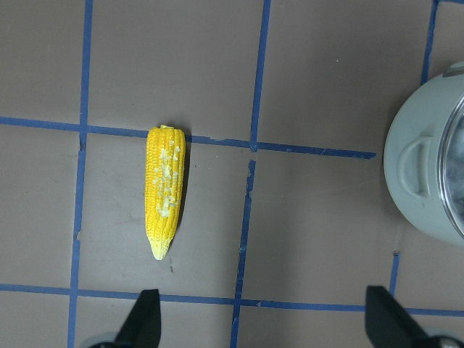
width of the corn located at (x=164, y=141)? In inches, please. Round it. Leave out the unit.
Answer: 2
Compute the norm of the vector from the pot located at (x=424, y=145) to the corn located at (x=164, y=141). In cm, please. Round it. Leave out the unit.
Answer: 32
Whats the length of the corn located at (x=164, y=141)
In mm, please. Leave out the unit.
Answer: 189
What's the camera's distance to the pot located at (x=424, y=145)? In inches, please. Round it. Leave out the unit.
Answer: 15
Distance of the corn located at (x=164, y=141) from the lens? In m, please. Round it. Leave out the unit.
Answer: 0.44
